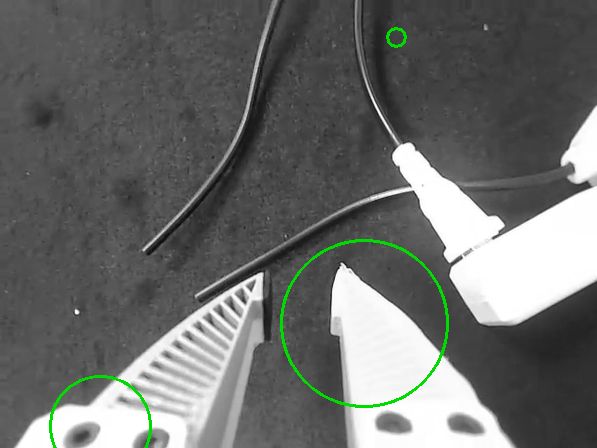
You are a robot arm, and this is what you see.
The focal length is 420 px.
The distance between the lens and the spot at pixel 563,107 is 14.8 cm.
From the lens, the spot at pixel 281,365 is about 14.8 cm away.
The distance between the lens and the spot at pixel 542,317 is 13.5 cm.
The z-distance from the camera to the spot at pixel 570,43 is 15.3 cm.
